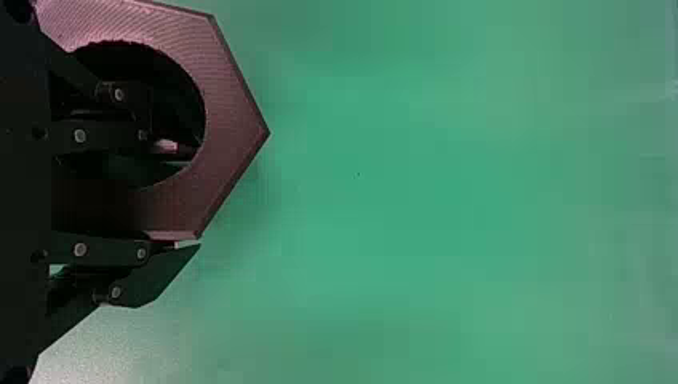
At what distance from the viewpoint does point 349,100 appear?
23.1 centimetres

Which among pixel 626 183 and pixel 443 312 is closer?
pixel 443 312

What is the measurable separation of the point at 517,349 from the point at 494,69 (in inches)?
8.97

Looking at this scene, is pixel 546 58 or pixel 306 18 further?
pixel 546 58

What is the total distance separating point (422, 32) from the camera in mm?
251

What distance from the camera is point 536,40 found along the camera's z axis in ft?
0.98

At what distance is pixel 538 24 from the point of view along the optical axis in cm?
30.1

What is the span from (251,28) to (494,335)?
28.2 cm

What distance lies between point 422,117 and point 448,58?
52 mm

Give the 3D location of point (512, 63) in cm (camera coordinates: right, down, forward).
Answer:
(14.3, -11.0, 28.5)

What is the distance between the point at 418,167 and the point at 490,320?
13.4 centimetres

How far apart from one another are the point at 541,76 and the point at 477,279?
18.8cm

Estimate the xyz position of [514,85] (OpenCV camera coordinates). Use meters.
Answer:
(0.144, -0.091, 0.285)

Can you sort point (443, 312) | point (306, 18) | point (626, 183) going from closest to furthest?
1. point (306, 18)
2. point (443, 312)
3. point (626, 183)

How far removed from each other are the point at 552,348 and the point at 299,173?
0.884 ft

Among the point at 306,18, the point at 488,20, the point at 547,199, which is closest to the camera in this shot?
the point at 306,18

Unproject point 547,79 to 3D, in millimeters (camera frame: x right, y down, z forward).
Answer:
(185, -104, 306)

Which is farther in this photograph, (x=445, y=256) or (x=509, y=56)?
(x=509, y=56)

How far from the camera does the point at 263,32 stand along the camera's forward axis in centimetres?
21.5

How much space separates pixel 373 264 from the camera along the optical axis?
0.760 ft

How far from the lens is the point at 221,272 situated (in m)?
0.20

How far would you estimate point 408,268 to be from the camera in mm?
243

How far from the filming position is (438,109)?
255 mm
